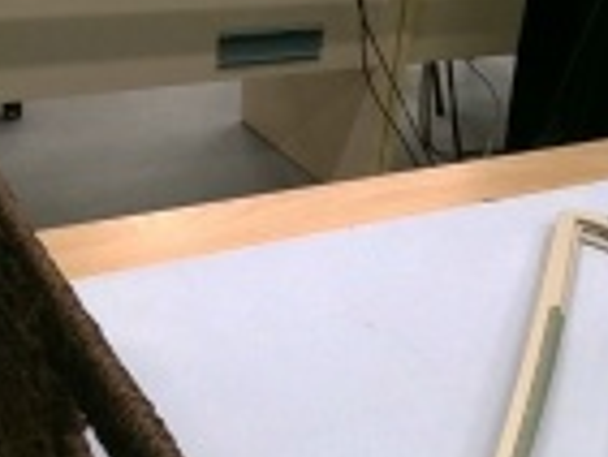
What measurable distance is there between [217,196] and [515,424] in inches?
64.39

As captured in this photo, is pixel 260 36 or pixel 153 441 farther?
pixel 260 36

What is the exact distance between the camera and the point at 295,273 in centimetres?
51.1

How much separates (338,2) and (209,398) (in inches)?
55.34

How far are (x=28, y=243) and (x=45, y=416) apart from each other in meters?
0.053

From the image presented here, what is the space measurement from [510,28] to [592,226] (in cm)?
142.3

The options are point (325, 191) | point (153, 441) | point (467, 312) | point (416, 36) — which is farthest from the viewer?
point (416, 36)

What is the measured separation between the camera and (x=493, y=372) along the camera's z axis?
1.454 ft

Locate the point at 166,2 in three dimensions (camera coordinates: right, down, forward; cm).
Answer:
(-22.5, -36.6, 157.2)

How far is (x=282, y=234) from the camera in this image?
1.945 feet

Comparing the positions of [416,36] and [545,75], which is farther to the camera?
[416,36]

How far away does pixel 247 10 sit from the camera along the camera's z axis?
1649 mm

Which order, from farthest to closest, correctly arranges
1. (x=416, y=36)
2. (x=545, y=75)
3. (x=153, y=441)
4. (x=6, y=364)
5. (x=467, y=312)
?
(x=416, y=36) > (x=545, y=75) > (x=467, y=312) > (x=6, y=364) > (x=153, y=441)

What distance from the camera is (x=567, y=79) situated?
5.223 ft

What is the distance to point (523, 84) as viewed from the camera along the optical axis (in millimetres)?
1659

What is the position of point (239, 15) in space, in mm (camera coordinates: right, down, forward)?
(-110, -360, 1643)

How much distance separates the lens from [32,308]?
0.876 ft

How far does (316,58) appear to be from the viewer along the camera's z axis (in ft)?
5.766

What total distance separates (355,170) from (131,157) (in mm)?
519

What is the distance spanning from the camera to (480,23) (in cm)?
189.0

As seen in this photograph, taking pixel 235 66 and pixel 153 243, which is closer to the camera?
pixel 153 243

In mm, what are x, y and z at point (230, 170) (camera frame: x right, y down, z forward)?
(-163, -126, 2112)
